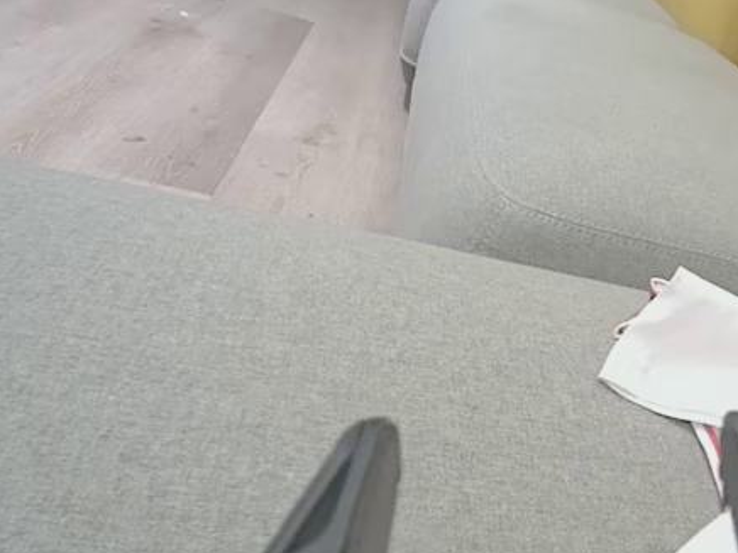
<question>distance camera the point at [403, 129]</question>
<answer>180.7 cm.</answer>
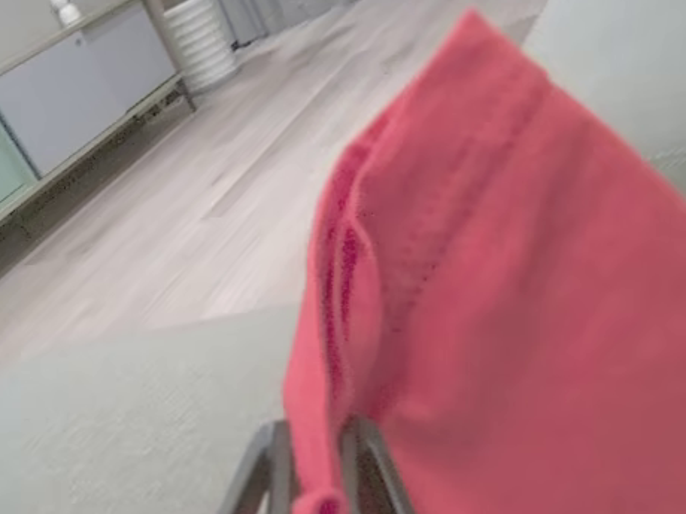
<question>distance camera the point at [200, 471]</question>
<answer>32.3 cm.</answer>
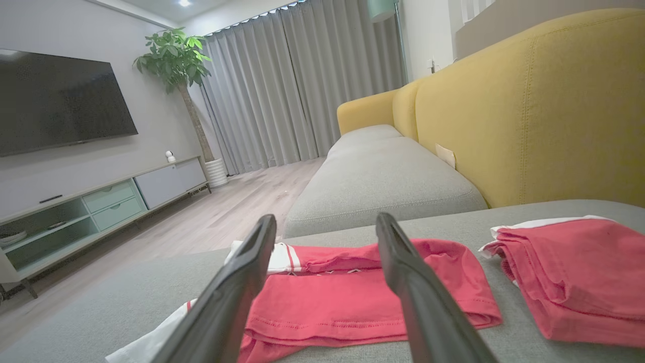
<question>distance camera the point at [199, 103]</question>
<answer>380.0 cm.</answer>
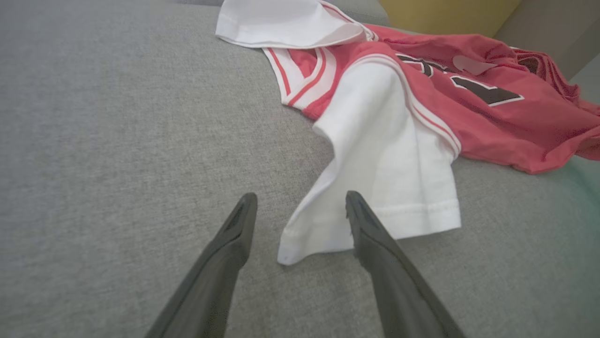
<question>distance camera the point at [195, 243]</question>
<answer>9.9 cm.</answer>
